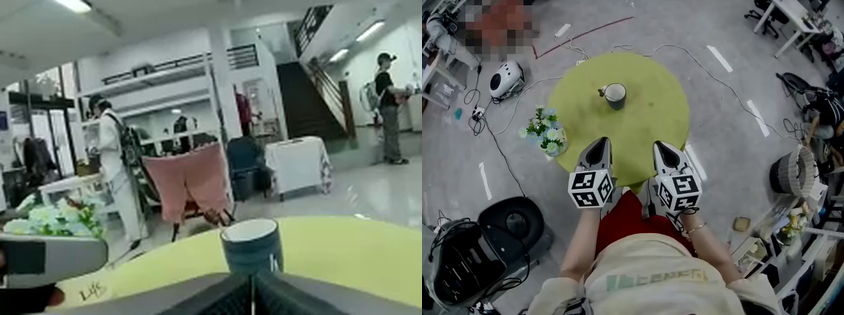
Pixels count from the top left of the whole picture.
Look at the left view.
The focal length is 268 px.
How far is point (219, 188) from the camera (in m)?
2.336
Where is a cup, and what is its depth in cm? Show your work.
Pixel: (252, 246)
Edges: (223, 249), (279, 244)
Size in pixels = √((279 - 223)² + (249 - 244)²) = 56 px
Physical size ≈ 7.4 cm
Depth = focal length × physical size / size in pixels = 268 × 7.4 / 56 = 35.4 cm
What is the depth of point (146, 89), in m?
3.983
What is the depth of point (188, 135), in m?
3.691
